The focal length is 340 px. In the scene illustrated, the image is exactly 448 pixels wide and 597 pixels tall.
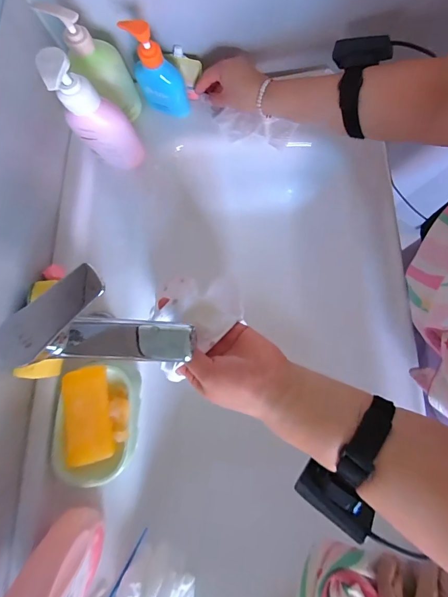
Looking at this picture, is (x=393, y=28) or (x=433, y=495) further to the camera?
(x=393, y=28)

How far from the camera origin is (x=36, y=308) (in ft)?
1.065

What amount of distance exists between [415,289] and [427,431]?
192 millimetres

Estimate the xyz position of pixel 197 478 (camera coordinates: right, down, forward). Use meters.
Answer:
(-0.031, 0.237, 0.581)

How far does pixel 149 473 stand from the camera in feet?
1.866

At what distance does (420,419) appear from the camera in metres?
0.346

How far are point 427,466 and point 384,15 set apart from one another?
526 millimetres

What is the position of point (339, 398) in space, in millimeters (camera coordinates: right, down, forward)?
(112, 84, 348)

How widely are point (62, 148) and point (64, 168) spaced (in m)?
0.028

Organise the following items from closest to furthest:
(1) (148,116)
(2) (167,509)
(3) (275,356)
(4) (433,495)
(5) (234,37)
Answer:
(4) (433,495) < (3) (275,356) < (5) (234,37) < (1) (148,116) < (2) (167,509)

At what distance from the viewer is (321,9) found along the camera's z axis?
37.0 cm

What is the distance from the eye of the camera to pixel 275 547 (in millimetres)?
536

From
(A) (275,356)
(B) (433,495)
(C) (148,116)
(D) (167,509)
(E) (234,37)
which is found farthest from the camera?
(D) (167,509)

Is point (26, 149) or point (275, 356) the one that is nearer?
point (275, 356)

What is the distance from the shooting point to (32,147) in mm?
450

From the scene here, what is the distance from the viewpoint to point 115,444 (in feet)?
1.627

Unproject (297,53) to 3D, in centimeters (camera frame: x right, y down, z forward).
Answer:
(11.4, -38.8, 44.8)

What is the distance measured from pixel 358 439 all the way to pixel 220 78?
1.533ft

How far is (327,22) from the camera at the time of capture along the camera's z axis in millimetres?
388

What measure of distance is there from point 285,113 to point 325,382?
34.3 cm

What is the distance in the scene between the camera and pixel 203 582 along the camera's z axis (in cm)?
51.3

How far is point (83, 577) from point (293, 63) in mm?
713
